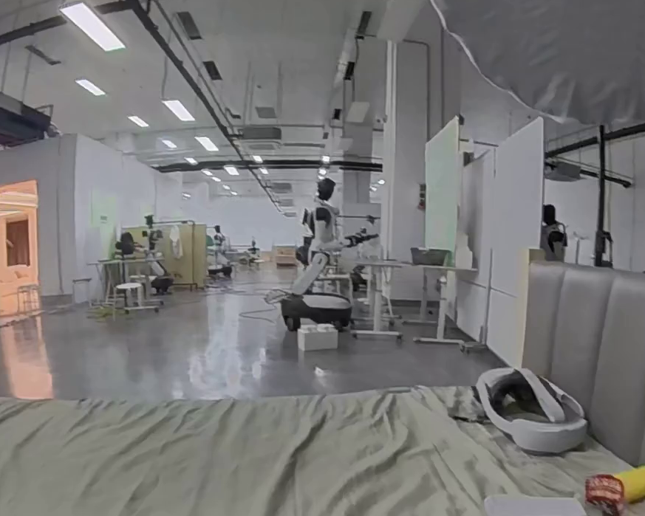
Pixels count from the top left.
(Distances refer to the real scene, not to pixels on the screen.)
distance from the point at (267, 63) to the point at (366, 188)? Answer in a sentence. Answer: The point at (267, 63) and the point at (366, 188) sit about 2.88 metres from each other.
Give me the range from the camera to the point at (39, 271). Answer in a sentence. Answer: From the look of it, the point at (39, 271) is 6.25 metres from the camera.
What depth does the camera see the point at (80, 49) at? Answer in a sentence. Answer: From the look of it, the point at (80, 49) is 5.75 metres from the camera.
